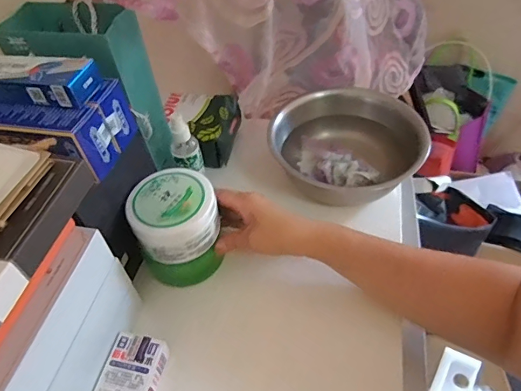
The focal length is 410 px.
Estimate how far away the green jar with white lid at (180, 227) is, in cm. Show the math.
Opposite edges: (175, 167), (175, 287)
True span ~ 13.8 cm
Span in the image = 287 - 167 = 120 px
Distance = focal length * true span / span in the image = 410 * 13.8 / 120 = 47.1 cm
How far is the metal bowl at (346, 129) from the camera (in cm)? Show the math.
Opposite edges: (268, 146), (431, 146)
True span ~ 23.0 cm
Span in the image = 431 - 268 = 163 px
Distance = focal length * true span / span in the image = 410 * 23.0 / 163 = 57.9 cm
